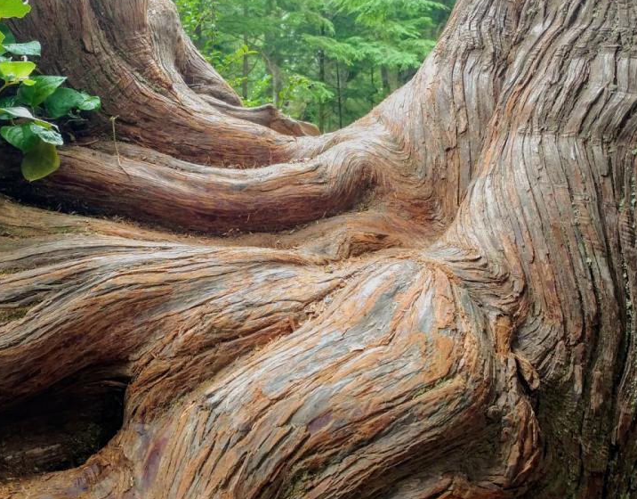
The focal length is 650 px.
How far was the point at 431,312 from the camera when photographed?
1.86 meters

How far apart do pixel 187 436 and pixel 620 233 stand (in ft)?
4.73

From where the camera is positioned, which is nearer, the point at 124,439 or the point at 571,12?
the point at 124,439

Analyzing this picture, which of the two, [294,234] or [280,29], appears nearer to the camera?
[294,234]

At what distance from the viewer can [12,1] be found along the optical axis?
6.36ft

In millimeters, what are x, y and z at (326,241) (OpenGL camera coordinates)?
(28, 38, -2548)

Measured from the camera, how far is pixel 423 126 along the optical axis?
2959mm

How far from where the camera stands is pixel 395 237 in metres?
2.66

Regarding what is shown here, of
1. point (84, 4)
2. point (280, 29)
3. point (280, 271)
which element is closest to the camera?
point (280, 271)

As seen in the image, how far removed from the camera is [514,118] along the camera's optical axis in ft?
8.16

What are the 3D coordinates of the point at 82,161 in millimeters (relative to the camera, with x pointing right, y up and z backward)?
(-919, 339, -2429)

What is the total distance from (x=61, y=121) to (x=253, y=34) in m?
8.36

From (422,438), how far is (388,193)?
139 cm

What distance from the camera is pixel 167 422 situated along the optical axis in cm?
177

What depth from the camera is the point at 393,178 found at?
2.87 meters

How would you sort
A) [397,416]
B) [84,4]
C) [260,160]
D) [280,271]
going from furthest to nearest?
1. [260,160]
2. [84,4]
3. [280,271]
4. [397,416]

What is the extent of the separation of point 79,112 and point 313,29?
30.6 ft

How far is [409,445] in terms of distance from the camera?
1.64 m

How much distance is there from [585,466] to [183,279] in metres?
1.24

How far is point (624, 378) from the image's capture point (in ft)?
6.59

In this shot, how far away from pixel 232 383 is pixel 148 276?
1.51ft

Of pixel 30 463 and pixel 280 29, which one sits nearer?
pixel 30 463

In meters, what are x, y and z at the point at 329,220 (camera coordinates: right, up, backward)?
(0.04, 0.13, -2.71)
